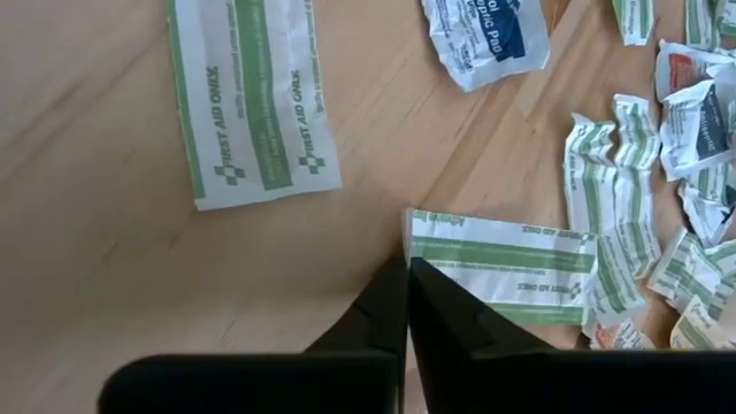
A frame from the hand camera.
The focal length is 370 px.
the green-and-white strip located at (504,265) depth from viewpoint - 12.5 cm
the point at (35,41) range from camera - 6.7 cm
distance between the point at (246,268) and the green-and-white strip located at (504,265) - 8.3 cm
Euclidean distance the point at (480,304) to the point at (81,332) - 7.8 cm
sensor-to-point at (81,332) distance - 7.1 cm
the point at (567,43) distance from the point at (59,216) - 16.5 cm
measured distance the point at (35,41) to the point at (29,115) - 1.3 cm
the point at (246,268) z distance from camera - 8.6 cm
